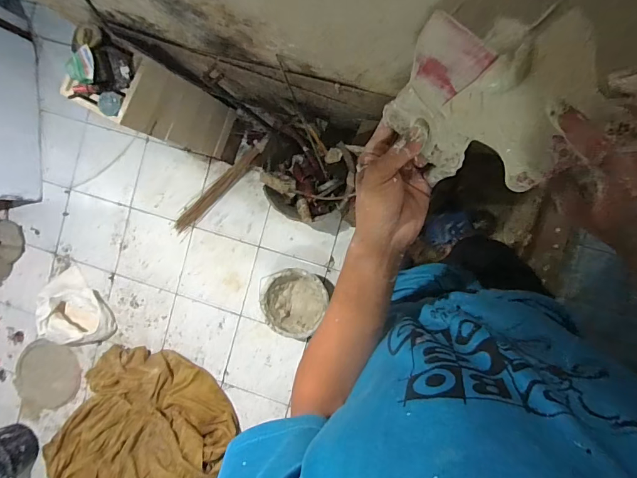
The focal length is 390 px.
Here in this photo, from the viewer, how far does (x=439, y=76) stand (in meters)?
0.360

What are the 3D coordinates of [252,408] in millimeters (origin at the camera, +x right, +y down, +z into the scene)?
(-269, 703, 1618)

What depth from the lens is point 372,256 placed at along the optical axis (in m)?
0.397

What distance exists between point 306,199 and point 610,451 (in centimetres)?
110.1

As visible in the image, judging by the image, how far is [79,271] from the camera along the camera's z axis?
1767mm

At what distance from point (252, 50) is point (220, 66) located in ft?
0.601

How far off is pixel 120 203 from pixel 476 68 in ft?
5.548

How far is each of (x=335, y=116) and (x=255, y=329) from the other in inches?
35.97

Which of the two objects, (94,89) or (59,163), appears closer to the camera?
(94,89)

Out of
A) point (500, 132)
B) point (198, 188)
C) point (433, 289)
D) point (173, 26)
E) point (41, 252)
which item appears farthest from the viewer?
point (41, 252)

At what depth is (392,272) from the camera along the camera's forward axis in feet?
1.353

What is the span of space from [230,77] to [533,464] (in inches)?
45.44

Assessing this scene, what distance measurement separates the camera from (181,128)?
1.352 metres

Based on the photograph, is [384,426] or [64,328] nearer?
[384,426]

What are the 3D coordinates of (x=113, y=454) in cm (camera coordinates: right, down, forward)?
(-89.1, 94.2, 173.6)

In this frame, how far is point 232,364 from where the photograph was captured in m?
1.643

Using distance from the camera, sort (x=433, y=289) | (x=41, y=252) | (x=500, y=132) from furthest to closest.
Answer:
(x=41, y=252) → (x=433, y=289) → (x=500, y=132)

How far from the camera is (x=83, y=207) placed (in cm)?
175.9

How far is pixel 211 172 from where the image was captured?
160.0cm

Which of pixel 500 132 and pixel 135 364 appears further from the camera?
pixel 135 364

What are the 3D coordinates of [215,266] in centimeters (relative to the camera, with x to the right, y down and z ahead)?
(-43.0, 11.5, 164.4)

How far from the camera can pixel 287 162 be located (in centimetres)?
141.5

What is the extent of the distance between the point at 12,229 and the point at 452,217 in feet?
6.085
